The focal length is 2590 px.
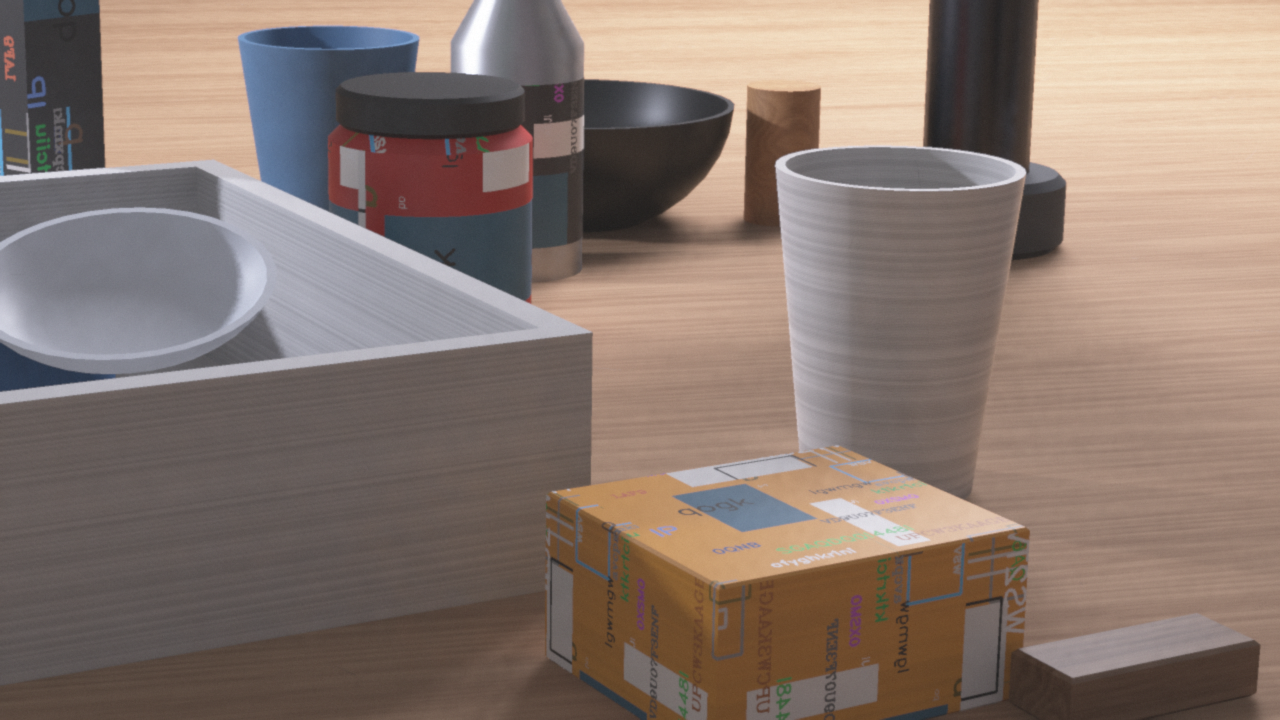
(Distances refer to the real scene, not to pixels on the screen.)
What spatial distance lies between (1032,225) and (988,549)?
54.7 cm

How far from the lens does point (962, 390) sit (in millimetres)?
815

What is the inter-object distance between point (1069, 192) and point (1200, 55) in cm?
56.3

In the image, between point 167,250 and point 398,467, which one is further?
point 167,250

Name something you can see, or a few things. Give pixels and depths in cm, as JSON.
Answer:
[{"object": "cylinder", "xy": [774, 137], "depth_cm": 124.1}, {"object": "block", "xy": [1135, 671], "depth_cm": 65.2}]

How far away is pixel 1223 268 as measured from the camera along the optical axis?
1177 millimetres

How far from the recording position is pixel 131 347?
78.2 cm

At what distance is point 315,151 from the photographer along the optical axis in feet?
3.88

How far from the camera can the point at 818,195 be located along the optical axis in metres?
0.80

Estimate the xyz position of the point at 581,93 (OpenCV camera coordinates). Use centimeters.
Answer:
(-2.5, -11.6, 112.6)

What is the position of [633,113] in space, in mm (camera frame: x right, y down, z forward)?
(-3, -125, 1314)

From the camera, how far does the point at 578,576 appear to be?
67.2 cm

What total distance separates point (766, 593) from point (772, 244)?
602 mm

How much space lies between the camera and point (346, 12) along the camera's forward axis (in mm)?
2024

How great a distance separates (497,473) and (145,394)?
0.11 m

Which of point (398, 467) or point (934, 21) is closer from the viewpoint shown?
point (398, 467)

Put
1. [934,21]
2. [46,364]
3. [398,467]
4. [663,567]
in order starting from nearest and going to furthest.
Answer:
1. [663,567]
2. [398,467]
3. [46,364]
4. [934,21]

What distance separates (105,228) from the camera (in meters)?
0.82
